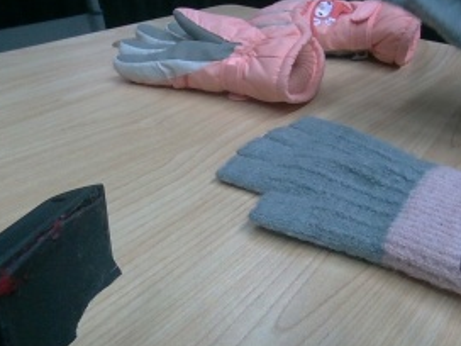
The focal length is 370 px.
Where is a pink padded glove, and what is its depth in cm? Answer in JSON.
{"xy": [233, 56], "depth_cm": 29.4}
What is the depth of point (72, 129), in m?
0.274
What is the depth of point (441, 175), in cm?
19.0
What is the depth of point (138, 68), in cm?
32.8
